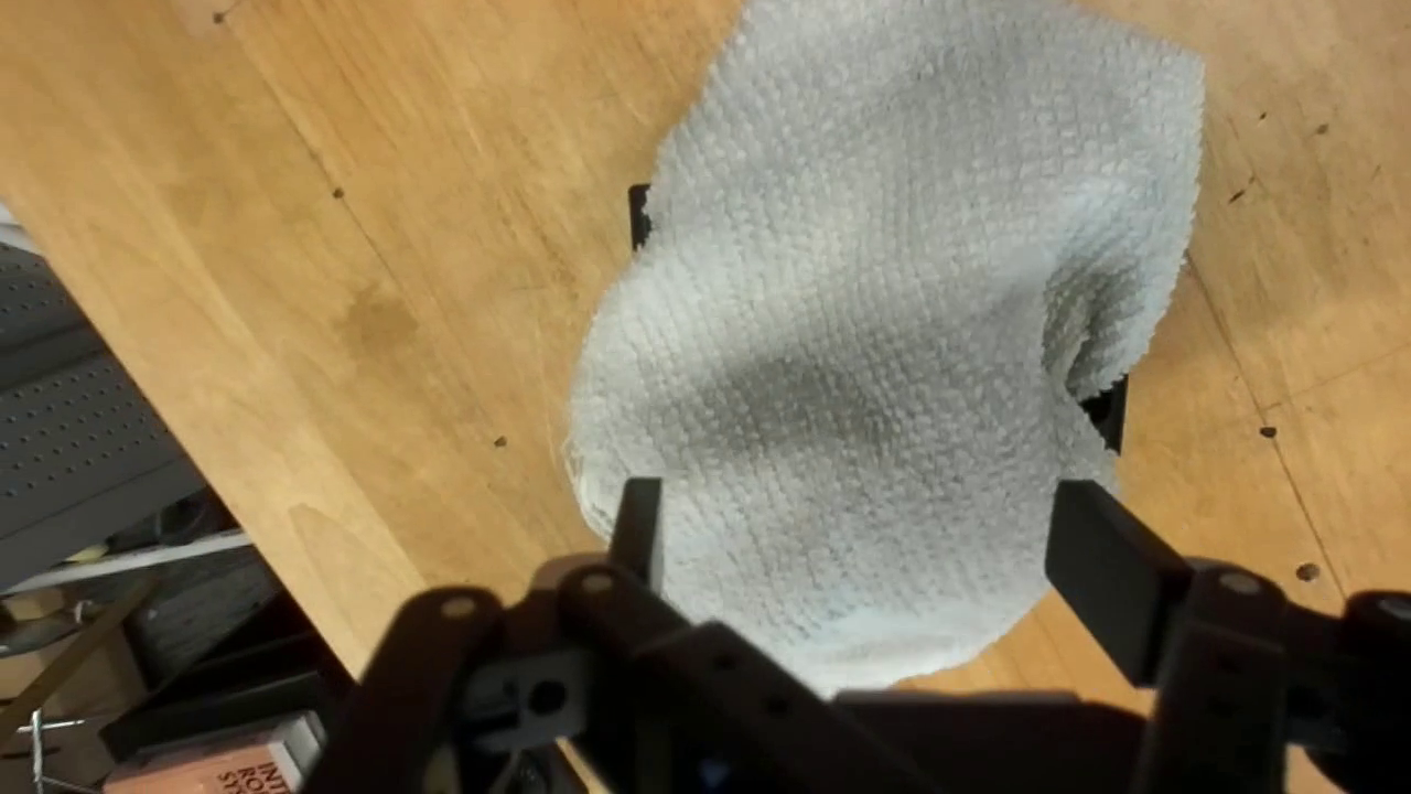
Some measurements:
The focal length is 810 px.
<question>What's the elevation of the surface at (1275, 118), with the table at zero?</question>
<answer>around 0.0 centimeters</answer>
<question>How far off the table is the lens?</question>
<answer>around 35.8 centimeters</answer>
